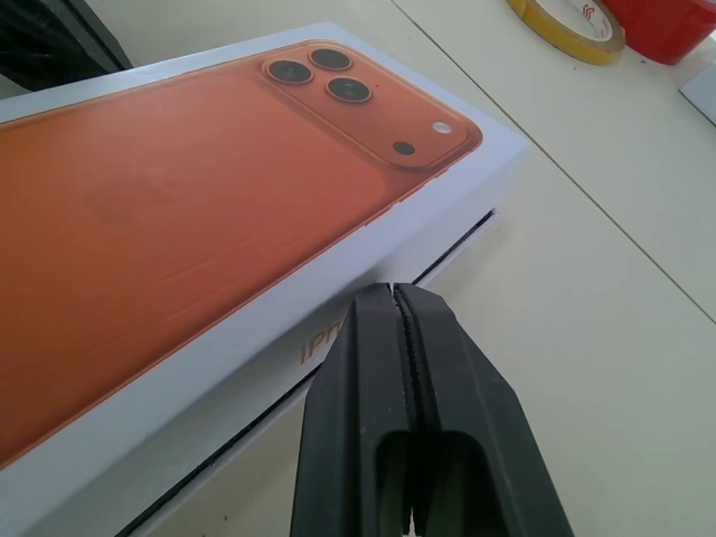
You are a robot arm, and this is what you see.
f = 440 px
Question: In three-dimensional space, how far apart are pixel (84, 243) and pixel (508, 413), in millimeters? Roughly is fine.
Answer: The distance is about 82 mm.

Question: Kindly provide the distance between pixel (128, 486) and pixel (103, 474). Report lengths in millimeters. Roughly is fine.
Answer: ~10 mm

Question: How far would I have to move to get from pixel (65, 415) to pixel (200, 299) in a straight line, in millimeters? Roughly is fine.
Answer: Approximately 28 mm.

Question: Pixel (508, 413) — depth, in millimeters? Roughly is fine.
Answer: Close to 63 mm.

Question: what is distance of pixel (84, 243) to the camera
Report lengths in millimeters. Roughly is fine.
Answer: Pixel (84, 243) sits about 85 mm away.

